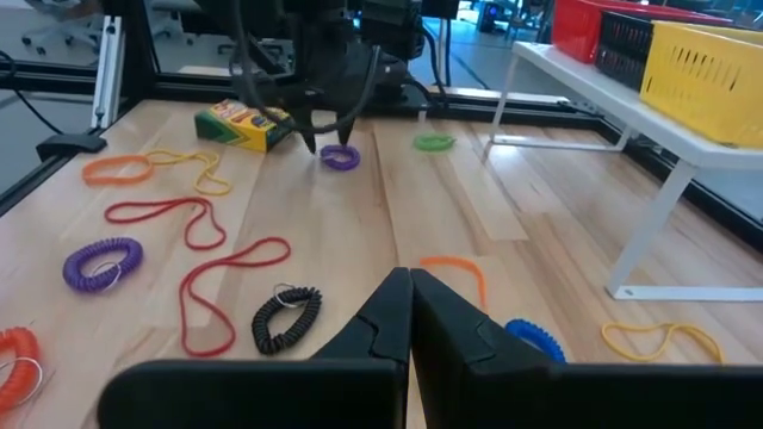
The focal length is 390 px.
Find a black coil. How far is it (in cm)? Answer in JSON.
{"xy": [271, 344], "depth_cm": 24.2}
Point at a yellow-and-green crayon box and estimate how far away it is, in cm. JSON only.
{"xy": [231, 124], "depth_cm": 45.9}
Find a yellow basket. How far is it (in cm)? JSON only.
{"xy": [703, 78], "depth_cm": 25.9}
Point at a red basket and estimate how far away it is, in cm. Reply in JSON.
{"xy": [584, 25], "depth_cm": 41.0}
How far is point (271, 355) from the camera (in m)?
0.242
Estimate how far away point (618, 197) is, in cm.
47.3
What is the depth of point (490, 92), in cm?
72.2
